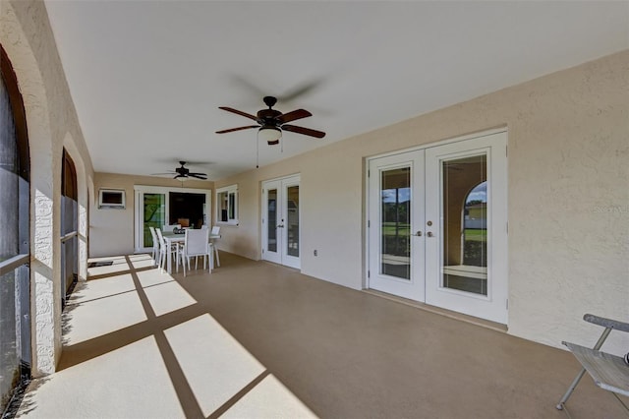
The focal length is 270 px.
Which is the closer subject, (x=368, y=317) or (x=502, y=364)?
(x=502, y=364)

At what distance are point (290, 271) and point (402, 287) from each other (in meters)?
2.44

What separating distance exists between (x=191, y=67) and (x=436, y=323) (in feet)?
11.3

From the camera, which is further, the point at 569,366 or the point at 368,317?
the point at 368,317

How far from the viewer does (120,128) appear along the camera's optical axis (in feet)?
12.9

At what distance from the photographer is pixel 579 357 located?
1572 millimetres

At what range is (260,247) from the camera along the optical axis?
6902mm

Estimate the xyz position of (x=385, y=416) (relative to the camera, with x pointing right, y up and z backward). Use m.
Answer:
(0.42, -1.21, -1.61)

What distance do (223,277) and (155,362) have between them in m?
2.87

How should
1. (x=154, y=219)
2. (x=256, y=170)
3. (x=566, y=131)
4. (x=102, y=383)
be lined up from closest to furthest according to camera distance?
(x=102, y=383) → (x=566, y=131) → (x=256, y=170) → (x=154, y=219)

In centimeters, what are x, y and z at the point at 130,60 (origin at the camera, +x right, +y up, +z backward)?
(-149, 120, -222)

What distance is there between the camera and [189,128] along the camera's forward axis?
3918mm

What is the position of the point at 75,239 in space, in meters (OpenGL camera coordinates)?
(-4.05, -0.51, -4.66)

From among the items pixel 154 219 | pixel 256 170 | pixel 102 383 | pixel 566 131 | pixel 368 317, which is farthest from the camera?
pixel 154 219

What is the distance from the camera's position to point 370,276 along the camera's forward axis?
4211mm

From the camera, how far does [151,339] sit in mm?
2537

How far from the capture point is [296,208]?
5.92 metres

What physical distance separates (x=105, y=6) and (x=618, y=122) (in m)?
3.68

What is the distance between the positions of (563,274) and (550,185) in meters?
0.78

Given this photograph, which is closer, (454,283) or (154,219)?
(454,283)

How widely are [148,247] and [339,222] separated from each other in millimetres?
6598

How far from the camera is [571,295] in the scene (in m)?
2.32

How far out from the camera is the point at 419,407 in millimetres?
1685
